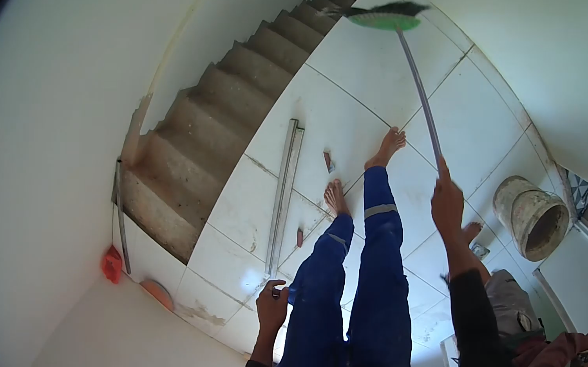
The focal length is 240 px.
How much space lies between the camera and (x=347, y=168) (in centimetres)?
106.4

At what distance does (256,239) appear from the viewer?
133.1 cm

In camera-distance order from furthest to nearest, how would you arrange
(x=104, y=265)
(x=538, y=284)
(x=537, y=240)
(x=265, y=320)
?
(x=104, y=265), (x=538, y=284), (x=537, y=240), (x=265, y=320)

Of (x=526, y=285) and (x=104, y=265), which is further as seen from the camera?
(x=104, y=265)

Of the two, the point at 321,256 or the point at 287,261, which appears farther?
the point at 287,261

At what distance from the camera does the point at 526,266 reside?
1.03 meters

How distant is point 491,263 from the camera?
1.04 m

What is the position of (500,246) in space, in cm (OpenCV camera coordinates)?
(124.0, 36.7, 101.8)

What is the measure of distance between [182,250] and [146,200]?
45.6 cm

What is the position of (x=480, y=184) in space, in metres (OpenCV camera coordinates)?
(0.923, -0.009, 0.944)

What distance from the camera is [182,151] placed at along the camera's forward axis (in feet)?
5.40

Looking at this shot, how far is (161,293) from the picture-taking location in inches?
75.46

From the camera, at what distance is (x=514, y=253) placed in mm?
1019

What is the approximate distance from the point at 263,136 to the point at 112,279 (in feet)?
7.13

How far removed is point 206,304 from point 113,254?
111.7cm

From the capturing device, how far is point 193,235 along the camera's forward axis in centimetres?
155.1

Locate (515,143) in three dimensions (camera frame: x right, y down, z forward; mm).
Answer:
(1106, -234, 822)

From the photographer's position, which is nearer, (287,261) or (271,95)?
(287,261)

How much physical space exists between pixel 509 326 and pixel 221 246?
1488mm

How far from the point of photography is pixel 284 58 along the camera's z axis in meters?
1.88

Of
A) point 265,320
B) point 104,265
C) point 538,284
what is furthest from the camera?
point 104,265

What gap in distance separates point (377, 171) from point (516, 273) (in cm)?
139.9

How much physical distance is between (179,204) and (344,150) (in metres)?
1.18
